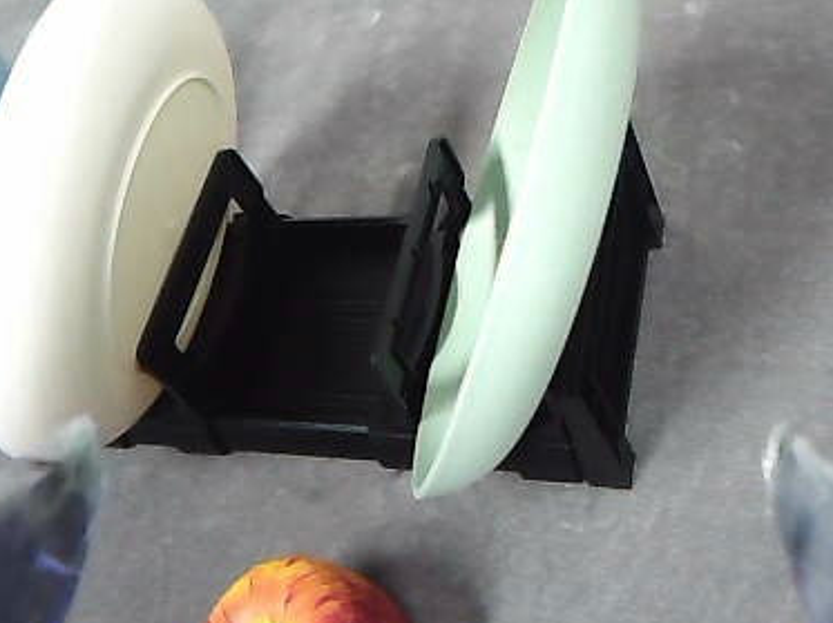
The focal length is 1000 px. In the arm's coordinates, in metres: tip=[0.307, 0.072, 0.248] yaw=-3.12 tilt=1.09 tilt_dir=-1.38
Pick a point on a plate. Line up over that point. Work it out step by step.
Plate: at (559, 135)
Where the gripper would land: below the picture
Gap right in the picture ~ 0.013 m
Gap up in the picture ~ 0.117 m
Picture right, in the arm's axes = (cos(yaw), sin(yaw)) = (cos(-3.12), sin(-3.12)) = (-1.000, -0.022)
Picture up, in the arm's axes = (-sin(yaw), cos(yaw)) = (0.022, -1.000)
Move = gap right * picture right + gap up * picture up = 0.013 * (-1.000, -0.022) + 0.117 * (0.022, -1.000) = (-0.010, -0.117) m
New position = tip + move = (0.307, 0.072) + (-0.010, -0.117) = (0.297, -0.045) m
Distance to move = sqrt((-0.010)**2 + (-0.117)**2) = 0.117 m
Lined up already (within 0.02 m)? 0.117 >= 0.02, so no
